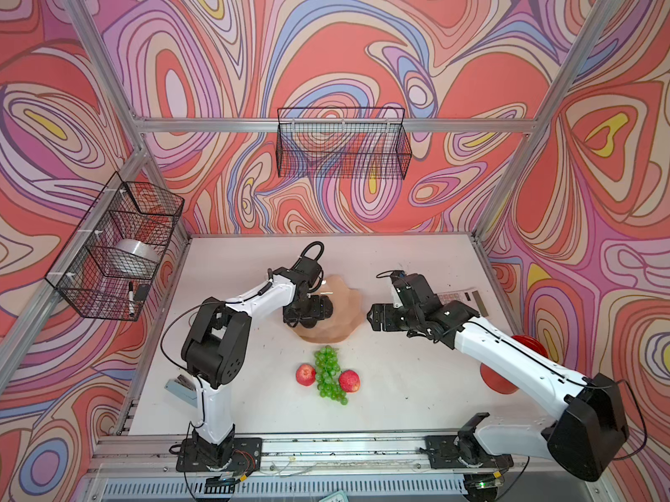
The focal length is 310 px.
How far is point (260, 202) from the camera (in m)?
1.161
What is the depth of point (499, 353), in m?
0.498
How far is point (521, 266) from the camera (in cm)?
102.6
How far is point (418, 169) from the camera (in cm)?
105.8
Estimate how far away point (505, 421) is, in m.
0.594
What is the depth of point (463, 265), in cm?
114.7
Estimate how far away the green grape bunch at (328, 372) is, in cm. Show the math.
Opposite edges: (322, 346), (333, 398)
Physical size ≈ 13.9 cm
Apparent size = √((333 - 322)² + (398 - 346)²) = 53 px
Depth = focal length × physical size / apparent size = 310 × 13.9 / 53 = 81.3 cm
